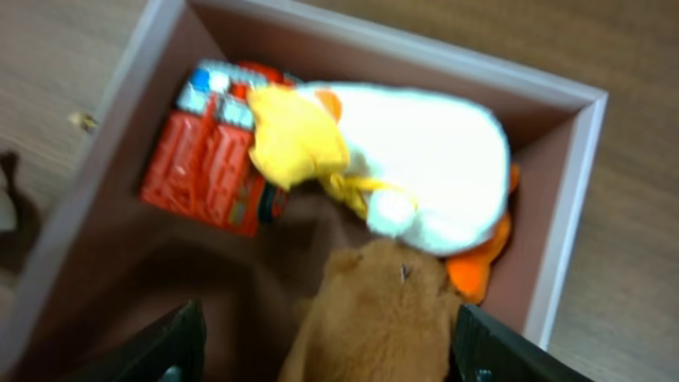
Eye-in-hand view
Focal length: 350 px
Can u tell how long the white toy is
4.6in.
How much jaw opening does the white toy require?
2.4in.
